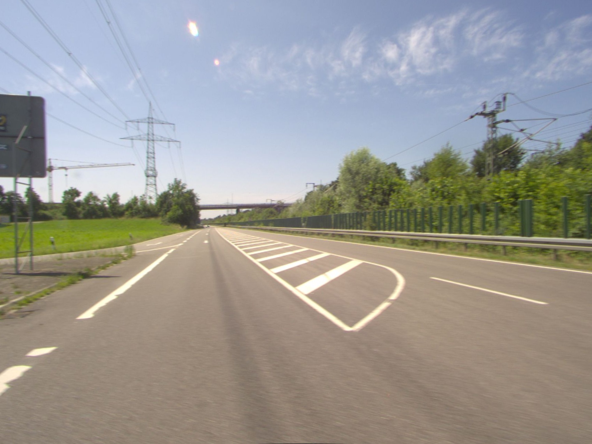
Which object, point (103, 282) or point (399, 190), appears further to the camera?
point (399, 190)

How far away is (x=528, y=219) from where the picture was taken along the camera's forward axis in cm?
1196

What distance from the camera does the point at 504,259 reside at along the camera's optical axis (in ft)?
39.2

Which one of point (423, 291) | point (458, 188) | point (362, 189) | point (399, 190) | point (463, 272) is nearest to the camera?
point (423, 291)

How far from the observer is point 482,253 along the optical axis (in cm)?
1398

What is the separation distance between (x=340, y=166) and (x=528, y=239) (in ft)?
70.5

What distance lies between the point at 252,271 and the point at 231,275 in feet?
2.66

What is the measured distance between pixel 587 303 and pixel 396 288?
3241 mm

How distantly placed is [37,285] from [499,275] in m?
11.4

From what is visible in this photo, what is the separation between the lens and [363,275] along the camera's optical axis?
376 inches

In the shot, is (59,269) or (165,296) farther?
(59,269)

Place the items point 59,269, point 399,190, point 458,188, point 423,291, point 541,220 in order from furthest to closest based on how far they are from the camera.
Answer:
point 399,190 → point 458,188 → point 541,220 → point 59,269 → point 423,291

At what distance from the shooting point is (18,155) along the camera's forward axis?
11.1 m

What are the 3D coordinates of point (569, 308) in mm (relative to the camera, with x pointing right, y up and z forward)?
(4335, -1308, 5660)

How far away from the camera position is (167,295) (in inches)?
305

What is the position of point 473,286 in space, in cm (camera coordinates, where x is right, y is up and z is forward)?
(373, -131, 756)

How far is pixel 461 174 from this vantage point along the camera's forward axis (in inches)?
830

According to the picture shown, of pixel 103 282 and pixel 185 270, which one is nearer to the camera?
pixel 103 282

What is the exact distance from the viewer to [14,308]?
272 inches

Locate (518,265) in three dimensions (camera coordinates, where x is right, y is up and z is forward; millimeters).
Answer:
(6638, -1235, 10688)

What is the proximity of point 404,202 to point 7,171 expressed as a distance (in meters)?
20.6

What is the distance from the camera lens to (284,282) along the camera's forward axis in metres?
9.34

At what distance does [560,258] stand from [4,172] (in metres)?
17.6
